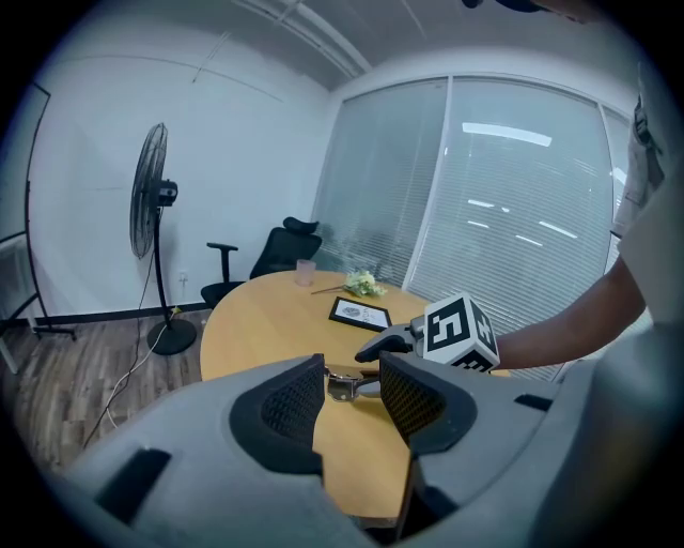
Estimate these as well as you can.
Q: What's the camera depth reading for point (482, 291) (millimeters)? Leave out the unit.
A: 722
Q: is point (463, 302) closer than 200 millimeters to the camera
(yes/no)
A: Yes
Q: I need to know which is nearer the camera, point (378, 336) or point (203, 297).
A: point (378, 336)
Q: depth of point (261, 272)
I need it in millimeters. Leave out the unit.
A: 1316
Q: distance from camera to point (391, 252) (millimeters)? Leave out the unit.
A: 1088
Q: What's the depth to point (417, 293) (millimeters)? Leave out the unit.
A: 971
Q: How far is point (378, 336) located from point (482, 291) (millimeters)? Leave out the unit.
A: 825
